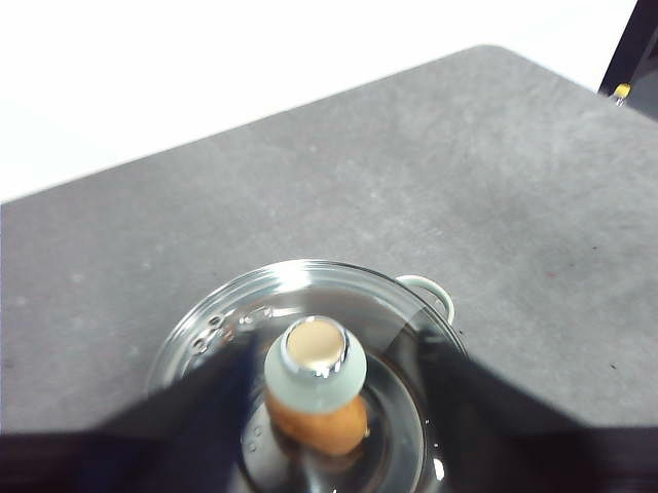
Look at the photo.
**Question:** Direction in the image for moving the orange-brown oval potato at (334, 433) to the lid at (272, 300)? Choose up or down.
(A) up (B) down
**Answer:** A

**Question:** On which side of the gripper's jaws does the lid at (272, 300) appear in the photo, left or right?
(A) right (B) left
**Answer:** B

